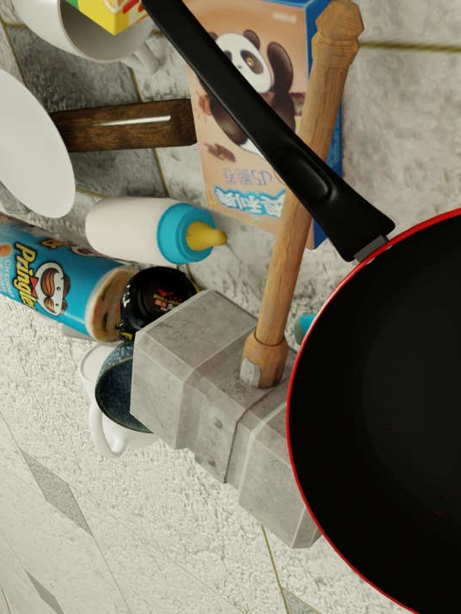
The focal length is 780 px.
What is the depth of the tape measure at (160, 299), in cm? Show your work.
Endpoints: (119, 338), (194, 284)
Actual size ≈ 7.6 cm
Size in pixels = √((194 − 119)² + (338 − 284)²) = 92 px
Depth = focal length × actual size ÷ size in pixels = 780 × 7.6 ÷ 92 = 64.4 cm
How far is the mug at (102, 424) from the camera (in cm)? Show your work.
Endpoints: (97, 344), (136, 449)
Actual size ≈ 11.2 cm
Size in pixels = √((136 − 97)² + (449 − 344)²) = 112 px
Depth = focal length × actual size ÷ size in pixels = 780 × 11.2 ÷ 112 = 78.0 cm
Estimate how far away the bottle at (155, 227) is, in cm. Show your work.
Endpoints: (85, 229), (226, 234)
Actual size ≈ 10.7 cm
Size in pixels = √((226 − 85)² + (234 − 229)²) = 141 px
Depth = focal length × actual size ÷ size in pixels = 780 × 10.7 ÷ 141 = 59.2 cm
